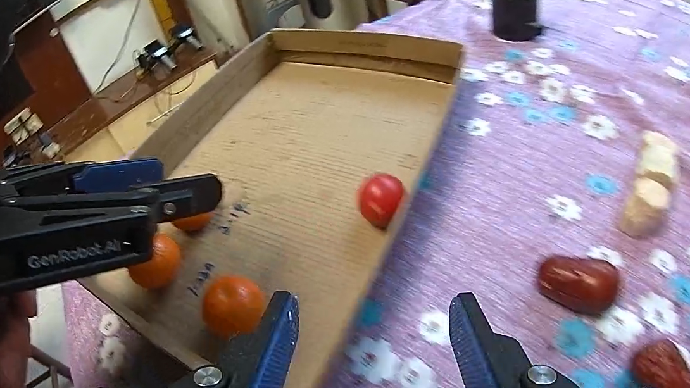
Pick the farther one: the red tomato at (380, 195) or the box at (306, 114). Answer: The box, I'd say.
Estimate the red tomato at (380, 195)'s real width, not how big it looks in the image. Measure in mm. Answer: My estimate is 24 mm.
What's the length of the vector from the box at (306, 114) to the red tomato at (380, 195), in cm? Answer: It comes to 14 cm.
